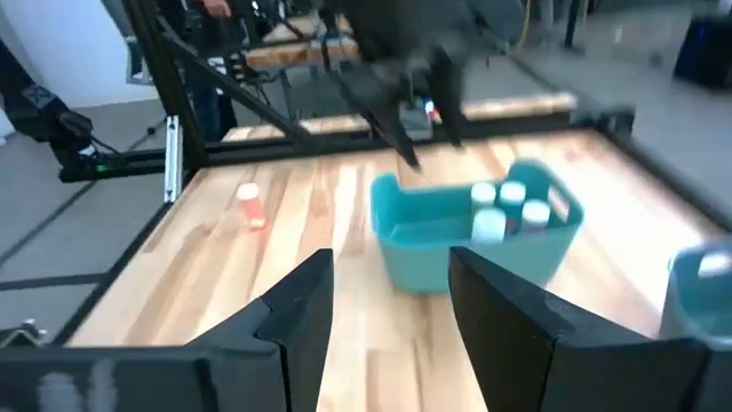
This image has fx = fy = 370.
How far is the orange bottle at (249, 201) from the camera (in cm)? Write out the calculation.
Actual size ≈ 6.7 cm
Endpoints: (244, 183), (259, 229)
Apparent size = √((259 - 244)² + (229 - 183)²) = 48 px
Distance from the camera = focal length × actual size / apparent size = 370 × 6.7 / 48 = 51.6 cm
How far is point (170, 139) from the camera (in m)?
0.642
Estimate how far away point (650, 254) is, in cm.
38.9
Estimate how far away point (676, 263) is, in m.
0.285
